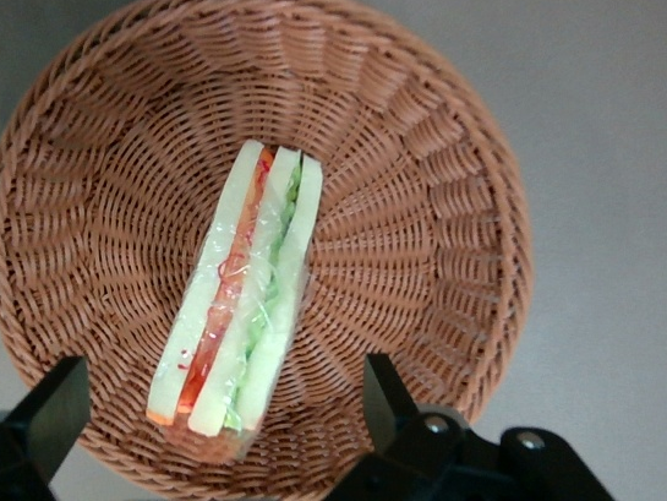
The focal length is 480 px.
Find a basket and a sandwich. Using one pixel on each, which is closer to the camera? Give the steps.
Basket: pixel (406, 221), depth ≈ 28.0 cm
Sandwich: pixel (245, 293), depth ≈ 21.2 cm
Depths: 21.2 < 28.0
Answer: sandwich
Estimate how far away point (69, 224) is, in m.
0.292
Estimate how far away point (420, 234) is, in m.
0.282
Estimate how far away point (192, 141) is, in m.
0.284
